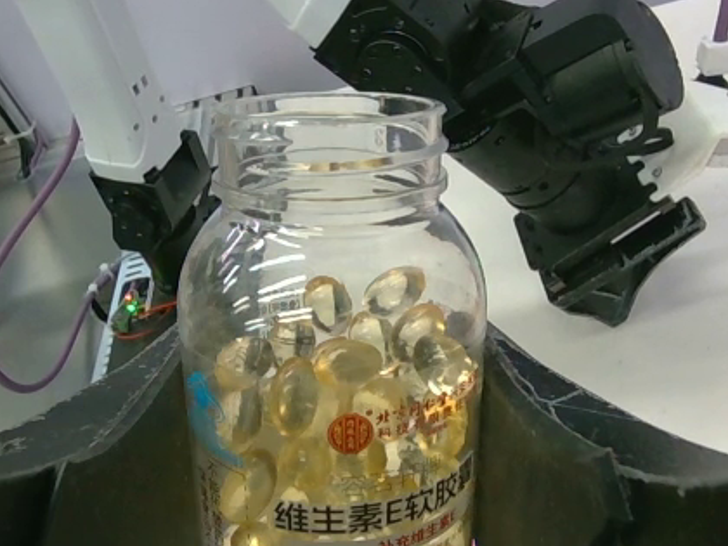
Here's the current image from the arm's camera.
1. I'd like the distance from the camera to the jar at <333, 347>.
That's 0.092 m.
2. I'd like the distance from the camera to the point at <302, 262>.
That's 0.091 m.
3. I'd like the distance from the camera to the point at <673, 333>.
That's 0.471 m.
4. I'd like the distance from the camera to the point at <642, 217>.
That's 0.391 m.
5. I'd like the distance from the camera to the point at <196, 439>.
That's 0.107 m.
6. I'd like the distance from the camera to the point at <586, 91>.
That's 0.310 m.
